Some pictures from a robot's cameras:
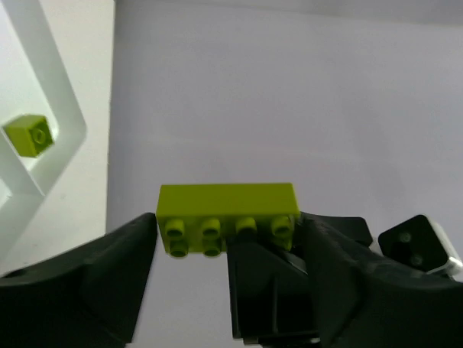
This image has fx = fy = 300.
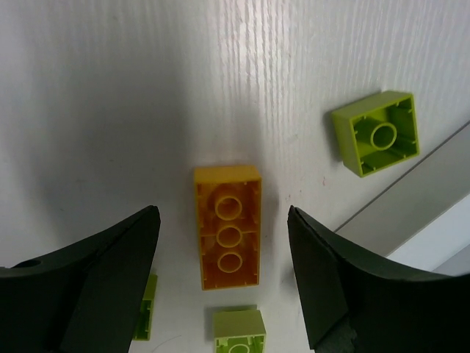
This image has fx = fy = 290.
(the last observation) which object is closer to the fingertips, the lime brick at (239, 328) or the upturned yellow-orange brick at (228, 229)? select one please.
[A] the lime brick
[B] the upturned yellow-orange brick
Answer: [B] the upturned yellow-orange brick
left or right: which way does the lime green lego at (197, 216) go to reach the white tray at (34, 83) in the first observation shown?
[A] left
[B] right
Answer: [A] left
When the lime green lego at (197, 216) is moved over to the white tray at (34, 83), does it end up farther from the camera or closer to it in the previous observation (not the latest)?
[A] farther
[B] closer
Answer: [A] farther
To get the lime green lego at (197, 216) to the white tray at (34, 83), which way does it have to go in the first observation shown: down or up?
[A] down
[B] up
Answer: [B] up
